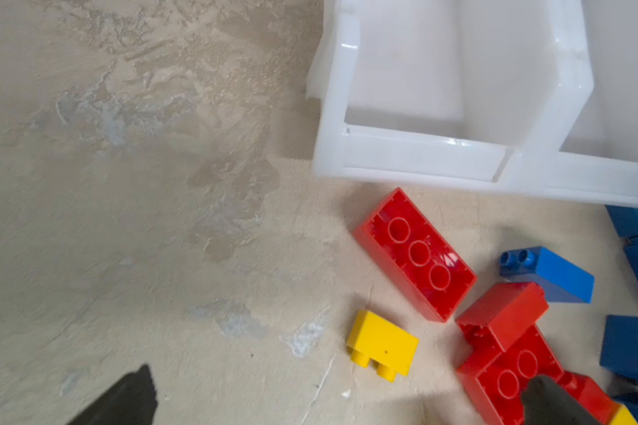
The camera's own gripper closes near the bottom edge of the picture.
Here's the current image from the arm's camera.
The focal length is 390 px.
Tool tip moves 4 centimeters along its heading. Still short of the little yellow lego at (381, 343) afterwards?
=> Yes
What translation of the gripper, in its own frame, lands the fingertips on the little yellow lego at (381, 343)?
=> Right by 2.2 centimeters, down by 7.3 centimeters, forward by 8.1 centimeters
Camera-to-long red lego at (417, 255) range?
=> 21.5 centimeters
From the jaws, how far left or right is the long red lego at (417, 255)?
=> Right by 4.4 centimeters
